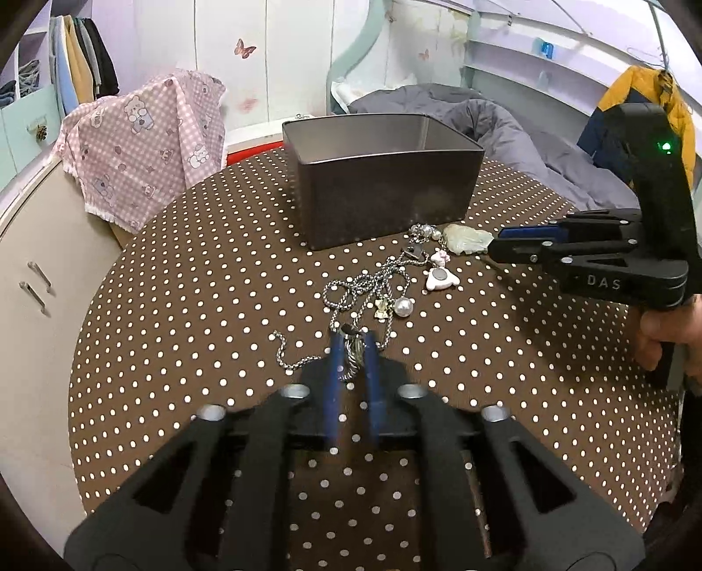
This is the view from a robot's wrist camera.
As far as I can tell, the dark tin near 382,176 is 16.4 cm from the camera.
Of point 513,219 and point 337,300, the shallower in depth is point 337,300.
For point 345,222 versus point 321,381, the deeper object is point 345,222.
The distance of the dotted tabletop near 176,308 from the dark tin near 382,176 is about 16.1 cm.
Seen from the camera, the dotted tabletop near 176,308 lies at a depth of 15.2 cm.
In the real scene, point 368,224 and point 376,210 are separated by 1.2 cm, point to point.
From point 513,219 to point 345,222 it is 17.2 cm.
